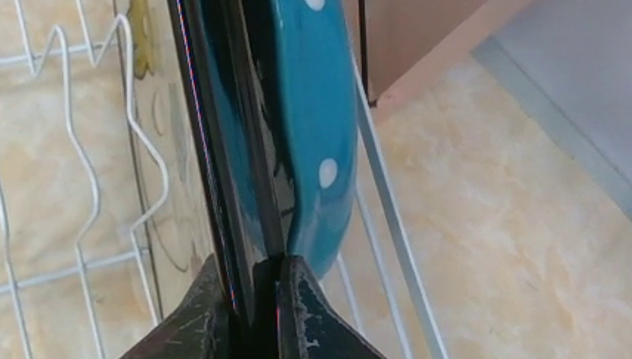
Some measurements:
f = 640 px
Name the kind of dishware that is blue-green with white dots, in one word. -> Plate
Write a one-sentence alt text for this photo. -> A black gripper reaches into a white wire rack beside a teal dish with white spots, above a mottled beige surface.
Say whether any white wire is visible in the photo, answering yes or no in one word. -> Yes
nearer the camera? the spot at pixel (x=437, y=40) or the spot at pixel (x=464, y=356)
Tell me briefly. -> The spot at pixel (x=437, y=40) is closest.
What's the distance to the teal polka-dot plate located at (x=281, y=30) from the camera position? Tell me briefly. -> Close to 0.157m.
